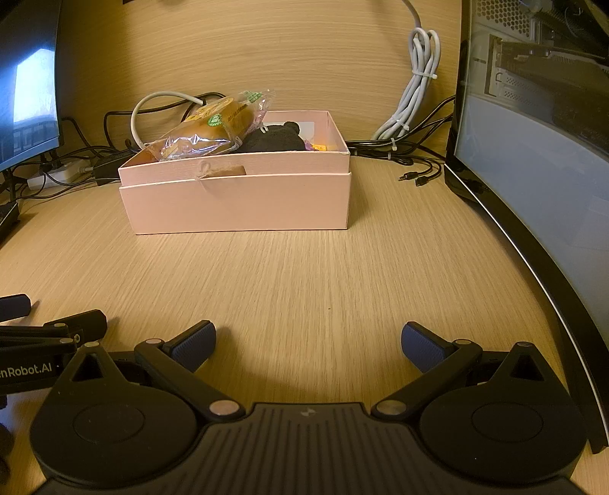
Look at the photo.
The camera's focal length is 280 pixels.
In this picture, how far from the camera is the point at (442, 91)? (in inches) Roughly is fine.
13 in
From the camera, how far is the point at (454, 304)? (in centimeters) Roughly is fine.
18 cm
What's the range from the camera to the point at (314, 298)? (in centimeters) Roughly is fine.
18 cm
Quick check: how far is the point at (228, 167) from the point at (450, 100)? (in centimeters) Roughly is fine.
33 cm
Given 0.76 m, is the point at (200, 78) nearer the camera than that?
yep
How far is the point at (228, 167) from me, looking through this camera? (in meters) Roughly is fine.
0.20 m
